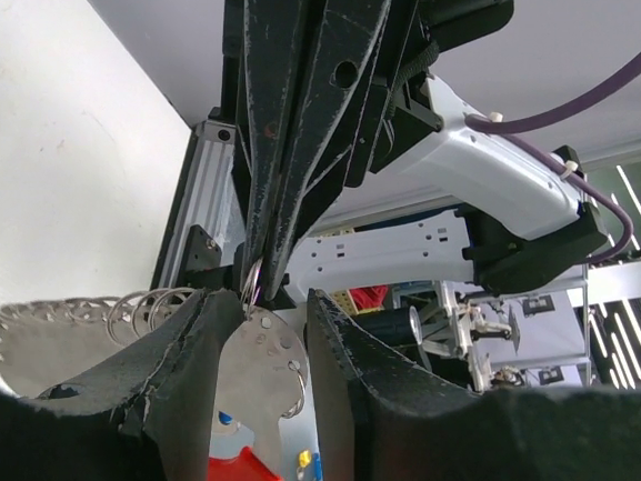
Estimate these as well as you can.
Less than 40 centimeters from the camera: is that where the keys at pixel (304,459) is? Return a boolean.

False

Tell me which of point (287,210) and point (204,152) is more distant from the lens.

Point (204,152)

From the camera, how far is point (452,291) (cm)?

Around 337.1 centimeters

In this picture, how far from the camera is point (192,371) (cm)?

Around 9.1 centimeters

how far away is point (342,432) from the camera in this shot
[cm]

Around 7.6 centimeters

